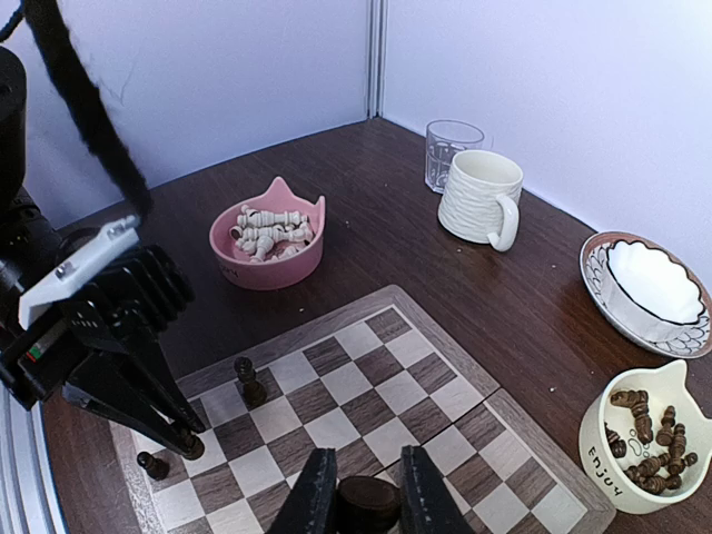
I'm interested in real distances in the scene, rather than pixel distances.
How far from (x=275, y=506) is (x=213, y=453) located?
60 mm

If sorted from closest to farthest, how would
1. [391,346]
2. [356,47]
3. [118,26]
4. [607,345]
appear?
[391,346] < [607,345] < [118,26] < [356,47]

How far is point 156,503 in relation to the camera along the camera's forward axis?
19.5 cm

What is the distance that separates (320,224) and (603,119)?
42.0 cm

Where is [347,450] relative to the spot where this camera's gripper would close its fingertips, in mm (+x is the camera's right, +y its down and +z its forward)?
(-11, 74, 148)

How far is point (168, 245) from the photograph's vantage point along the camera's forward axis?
17.11 inches

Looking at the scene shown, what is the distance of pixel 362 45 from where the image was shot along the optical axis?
709 millimetres

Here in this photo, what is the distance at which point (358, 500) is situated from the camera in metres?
0.079

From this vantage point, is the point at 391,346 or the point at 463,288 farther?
the point at 463,288

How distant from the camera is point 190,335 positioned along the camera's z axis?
335 millimetres

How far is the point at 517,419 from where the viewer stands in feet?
0.836

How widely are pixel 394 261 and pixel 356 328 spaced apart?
0.410 ft

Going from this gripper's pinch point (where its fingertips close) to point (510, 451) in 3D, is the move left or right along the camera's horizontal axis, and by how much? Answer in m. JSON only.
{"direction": "right", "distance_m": 0.106}

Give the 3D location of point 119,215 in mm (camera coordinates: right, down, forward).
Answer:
(-366, -74, 489)

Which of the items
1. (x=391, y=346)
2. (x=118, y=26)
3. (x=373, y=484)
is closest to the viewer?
(x=373, y=484)

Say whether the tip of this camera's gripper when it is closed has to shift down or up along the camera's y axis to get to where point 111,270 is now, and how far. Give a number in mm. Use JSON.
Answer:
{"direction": "up", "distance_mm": 52}

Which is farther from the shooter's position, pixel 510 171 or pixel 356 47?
pixel 356 47

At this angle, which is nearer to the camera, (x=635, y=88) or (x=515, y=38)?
(x=635, y=88)

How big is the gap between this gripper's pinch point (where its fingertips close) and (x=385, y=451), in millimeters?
166

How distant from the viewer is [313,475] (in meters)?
0.077

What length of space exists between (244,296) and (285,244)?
0.079 metres

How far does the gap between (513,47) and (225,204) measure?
0.503 metres

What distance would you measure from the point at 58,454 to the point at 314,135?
64.3 centimetres

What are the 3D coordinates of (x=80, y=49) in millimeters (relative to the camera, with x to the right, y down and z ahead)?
(-420, -321, 392)

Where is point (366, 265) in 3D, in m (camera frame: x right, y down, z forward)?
(0.006, 0.001, 0.419)

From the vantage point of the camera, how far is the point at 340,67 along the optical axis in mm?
711

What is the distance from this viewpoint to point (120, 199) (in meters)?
0.550
